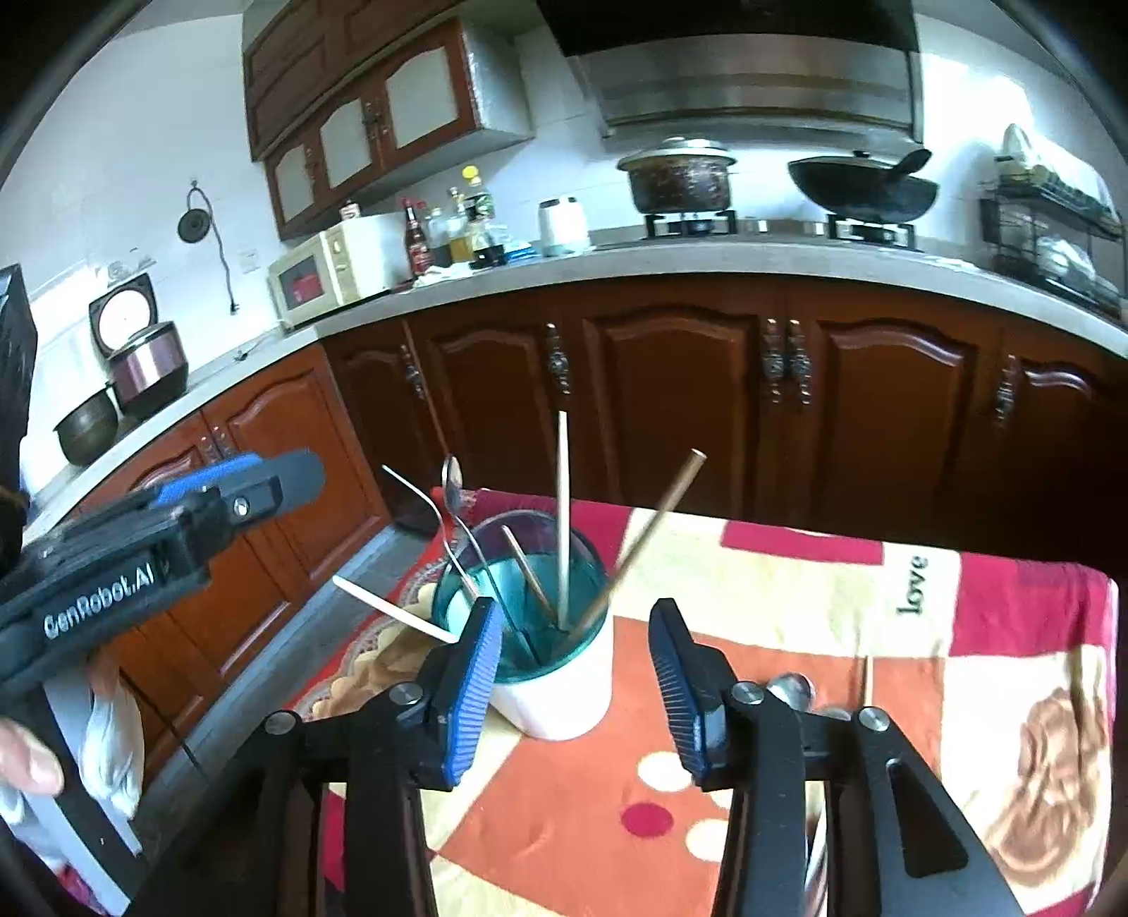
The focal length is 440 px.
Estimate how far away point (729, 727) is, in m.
0.07
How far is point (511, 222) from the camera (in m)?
1.19
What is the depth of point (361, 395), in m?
1.12
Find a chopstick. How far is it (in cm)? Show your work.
Pixel: (519, 555)
Opposite edges: (503, 524), (554, 623)
Apparent size = √((554 - 503)² + (623 - 524)²) = 111 px
Actual size ≈ 8.2 cm
Depth = focal length · actual size / apparent size = 440 · 8.2 / 111 = 32.5 cm
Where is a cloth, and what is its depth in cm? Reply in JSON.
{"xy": [624, 839], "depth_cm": 22.9}
